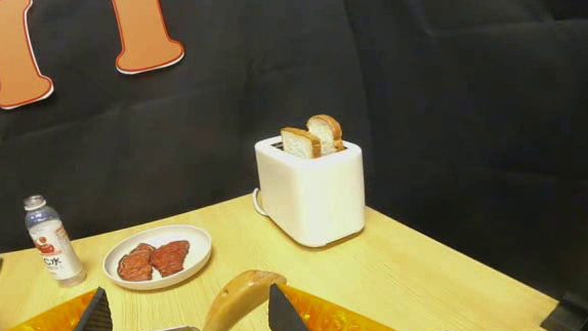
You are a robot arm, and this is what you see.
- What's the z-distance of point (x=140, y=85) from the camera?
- About 0.671 m.
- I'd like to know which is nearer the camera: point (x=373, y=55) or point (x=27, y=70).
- It looks like point (x=27, y=70) is nearer.
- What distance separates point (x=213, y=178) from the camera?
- Somewhere near 0.813 m.
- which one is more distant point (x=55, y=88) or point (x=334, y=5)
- It's point (x=334, y=5).
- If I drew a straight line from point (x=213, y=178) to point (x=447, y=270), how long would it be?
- Estimated: 0.602 m.
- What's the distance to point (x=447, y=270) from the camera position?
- Somewhere near 0.414 m.
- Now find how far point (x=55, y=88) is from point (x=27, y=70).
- 0.090 m or so.
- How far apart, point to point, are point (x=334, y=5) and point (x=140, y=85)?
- Around 0.591 m.
